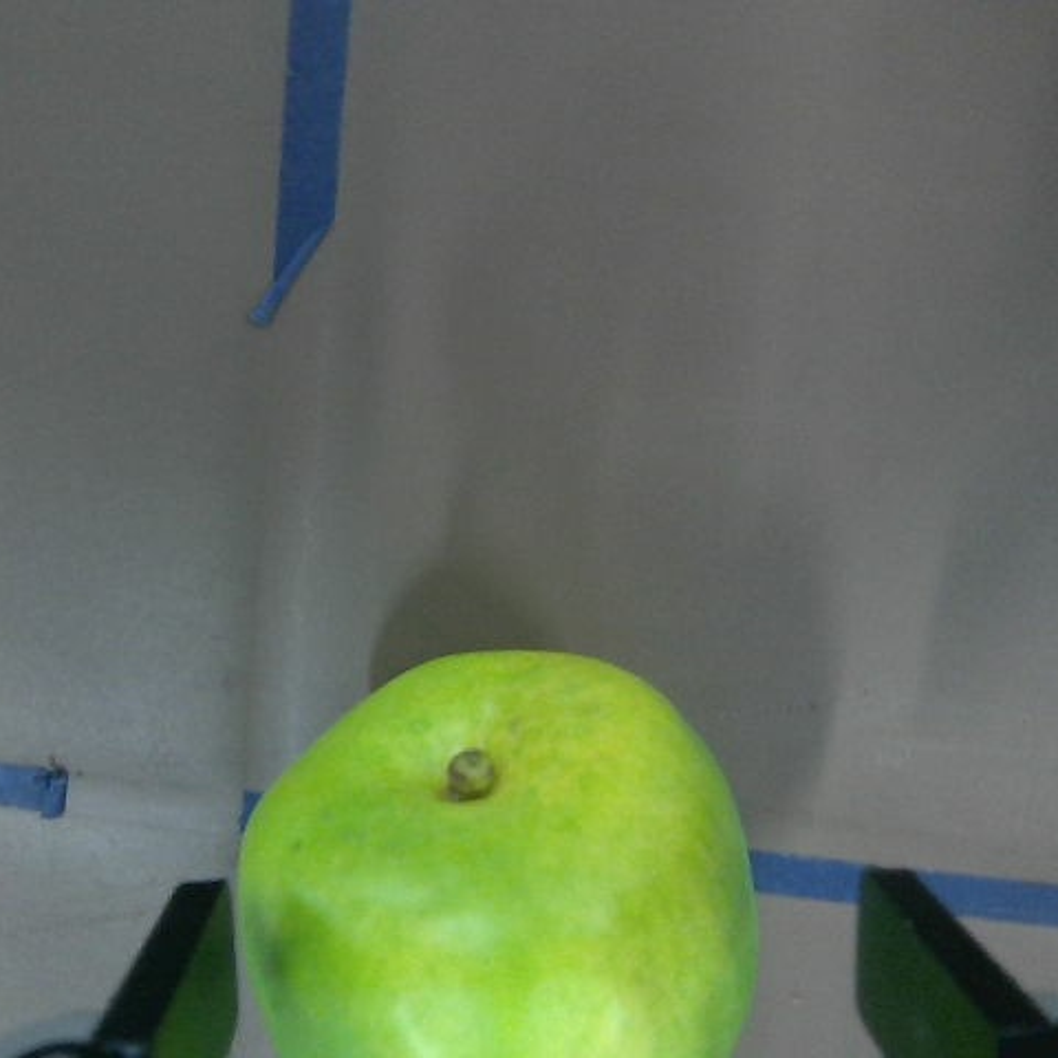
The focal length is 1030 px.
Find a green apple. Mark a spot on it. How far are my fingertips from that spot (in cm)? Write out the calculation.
Where the fingertips would meet: at (538, 898), depth ≈ 16.0 cm
Green apple: at (494, 869), depth ≈ 14.1 cm
Forward = object depth - fingertip depth = 14.1 - 16.0 = -1.9 cm
Right of the fingertips ≈ -0.7 cm
Down from the fingertips ≈ -1.1 cm
Straight-line distance = √(forward² + right² + down²) = √((-1.9)² + (-0.7)² + (-1.1)²) = 2.3 cm
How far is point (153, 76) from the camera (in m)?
0.171
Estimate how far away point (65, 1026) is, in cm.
22.7
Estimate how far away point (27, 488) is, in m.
0.192
